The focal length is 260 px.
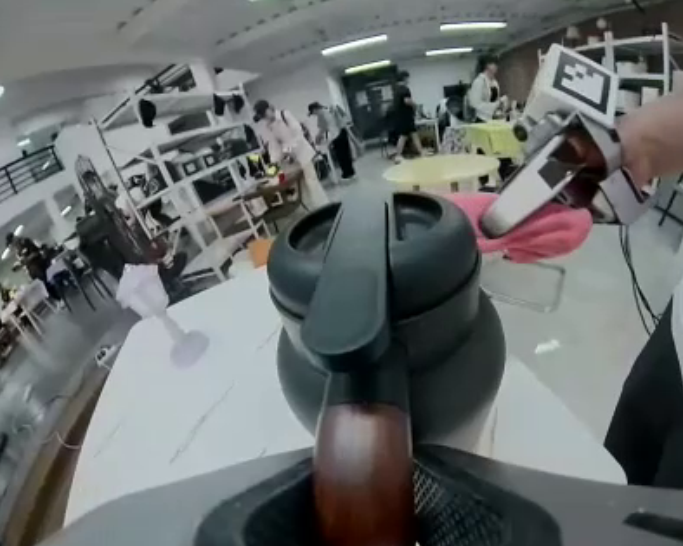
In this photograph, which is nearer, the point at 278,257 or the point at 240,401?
the point at 278,257

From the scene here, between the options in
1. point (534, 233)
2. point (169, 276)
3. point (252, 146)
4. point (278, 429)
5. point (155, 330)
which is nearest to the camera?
point (534, 233)

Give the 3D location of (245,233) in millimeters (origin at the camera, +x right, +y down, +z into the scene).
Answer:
(-943, -404, 2556)

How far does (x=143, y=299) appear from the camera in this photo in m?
0.356

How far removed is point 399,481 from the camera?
61 millimetres

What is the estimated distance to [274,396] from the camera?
311mm

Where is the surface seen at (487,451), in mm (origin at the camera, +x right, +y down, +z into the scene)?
(133, 161, 182)

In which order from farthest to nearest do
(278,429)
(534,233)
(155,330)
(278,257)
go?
(155,330) > (278,429) > (534,233) > (278,257)

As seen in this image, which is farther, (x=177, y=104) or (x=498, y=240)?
(x=177, y=104)

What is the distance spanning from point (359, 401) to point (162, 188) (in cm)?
278.9

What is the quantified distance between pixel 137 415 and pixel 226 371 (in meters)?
0.182

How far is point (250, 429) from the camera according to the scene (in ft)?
0.903

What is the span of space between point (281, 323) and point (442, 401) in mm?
373

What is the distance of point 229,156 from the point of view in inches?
127.25

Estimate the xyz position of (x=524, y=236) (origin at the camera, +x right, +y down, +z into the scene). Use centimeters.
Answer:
(14.7, -3.4, 18.5)

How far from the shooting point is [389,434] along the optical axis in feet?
0.220

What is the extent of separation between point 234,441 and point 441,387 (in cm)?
28.4

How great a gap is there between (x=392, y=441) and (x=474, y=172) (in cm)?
128.2

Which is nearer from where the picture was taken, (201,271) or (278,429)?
(278,429)

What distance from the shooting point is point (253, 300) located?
0.531 meters

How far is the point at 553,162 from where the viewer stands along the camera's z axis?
16.2 cm

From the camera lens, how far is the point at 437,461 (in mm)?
68
